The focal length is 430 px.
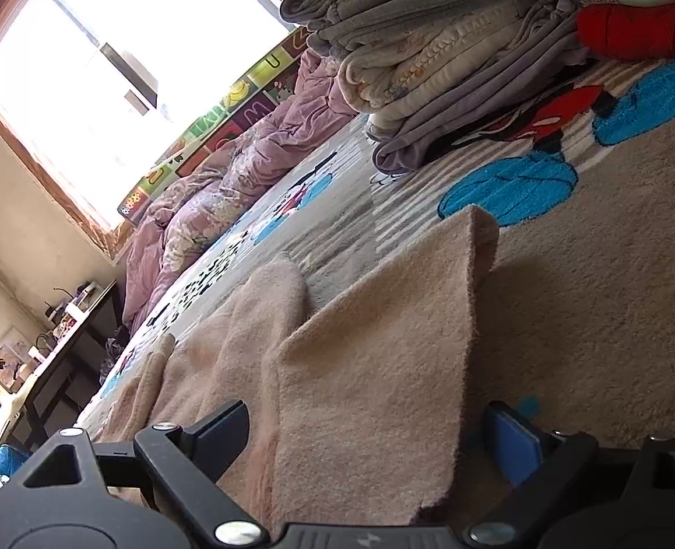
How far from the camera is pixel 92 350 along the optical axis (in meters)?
2.11

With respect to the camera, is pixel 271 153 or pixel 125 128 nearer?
pixel 271 153

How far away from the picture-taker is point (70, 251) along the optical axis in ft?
6.25

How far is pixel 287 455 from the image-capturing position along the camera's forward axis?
0.451 ft

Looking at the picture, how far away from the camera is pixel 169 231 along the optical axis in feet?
5.12

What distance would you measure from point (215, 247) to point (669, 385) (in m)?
1.26

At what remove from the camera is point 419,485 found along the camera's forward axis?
0.342 ft

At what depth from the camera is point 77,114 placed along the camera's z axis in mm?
1697

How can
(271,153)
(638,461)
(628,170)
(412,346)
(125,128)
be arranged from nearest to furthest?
(638,461)
(412,346)
(628,170)
(271,153)
(125,128)

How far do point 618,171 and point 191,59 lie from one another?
1.89m

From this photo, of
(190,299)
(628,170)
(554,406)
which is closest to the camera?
(554,406)

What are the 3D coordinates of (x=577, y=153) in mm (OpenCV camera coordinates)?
(133, -70, 210)

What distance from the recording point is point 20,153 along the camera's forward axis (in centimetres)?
168.2

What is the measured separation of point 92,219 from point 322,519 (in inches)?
83.78

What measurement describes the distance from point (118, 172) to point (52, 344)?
35.91 inches

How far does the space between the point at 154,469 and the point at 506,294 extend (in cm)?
14.7

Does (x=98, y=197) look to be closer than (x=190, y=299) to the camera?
No

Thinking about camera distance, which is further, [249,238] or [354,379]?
[249,238]

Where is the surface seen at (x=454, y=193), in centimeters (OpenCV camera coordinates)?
(8.0, -5.6, 28.9)

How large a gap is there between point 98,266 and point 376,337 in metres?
2.16

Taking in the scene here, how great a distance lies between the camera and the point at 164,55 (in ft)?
5.37

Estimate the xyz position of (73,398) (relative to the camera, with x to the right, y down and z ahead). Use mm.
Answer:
(-1448, 641, 1975)

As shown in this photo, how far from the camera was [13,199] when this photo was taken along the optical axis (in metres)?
1.78
